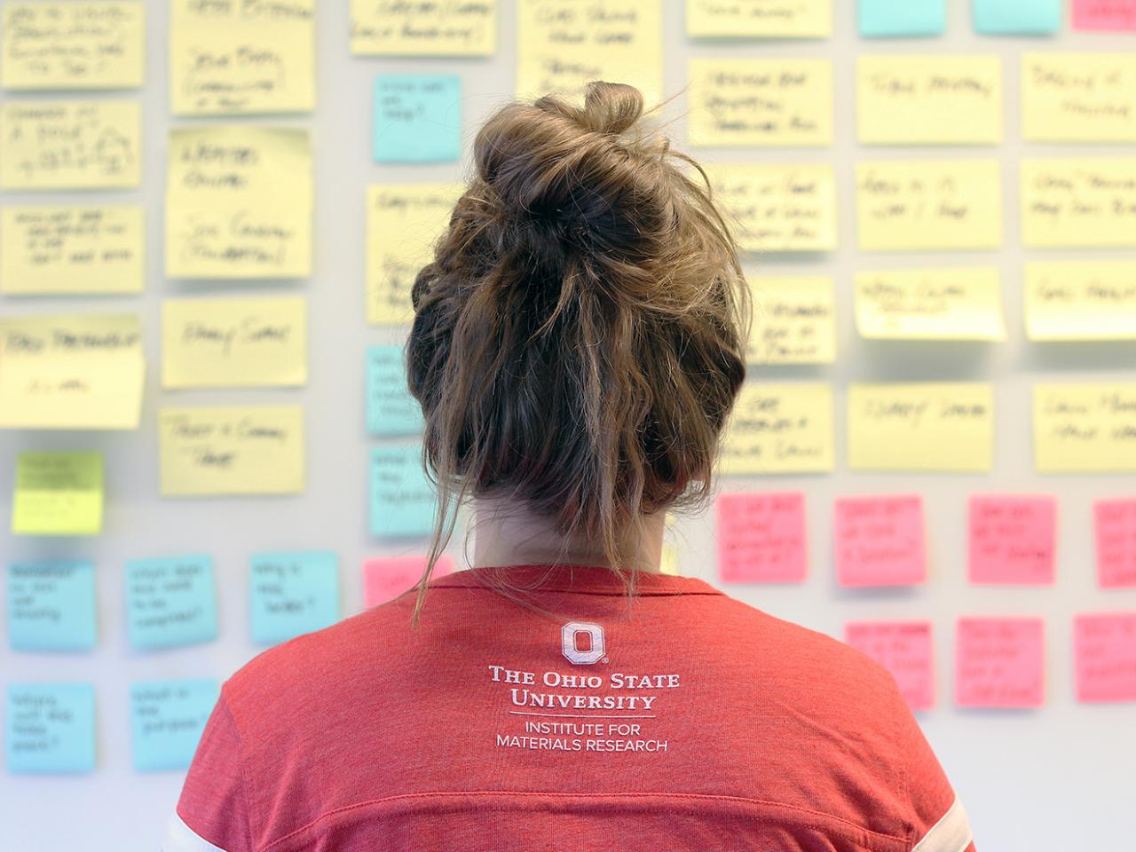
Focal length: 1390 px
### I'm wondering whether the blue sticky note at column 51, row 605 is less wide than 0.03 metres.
No

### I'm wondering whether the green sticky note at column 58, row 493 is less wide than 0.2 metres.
Yes

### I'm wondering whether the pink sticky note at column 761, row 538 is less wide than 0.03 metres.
No

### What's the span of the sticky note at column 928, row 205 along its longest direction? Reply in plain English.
Somewhere around 0.13 metres.

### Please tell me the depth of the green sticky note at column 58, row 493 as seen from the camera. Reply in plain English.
1.20 metres or so.

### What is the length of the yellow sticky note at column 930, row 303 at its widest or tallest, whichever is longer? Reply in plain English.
About 0.13 metres.

